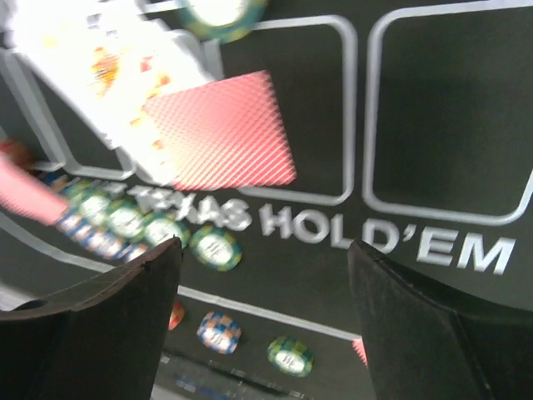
Relative to the gripper, how far over to the left or right is the playing card near (221, 128)?
Answer: left: 0.025 m
gripper pushed 0.057 m where it points... still short of the playing card near (221, 128)?
Answer: yes
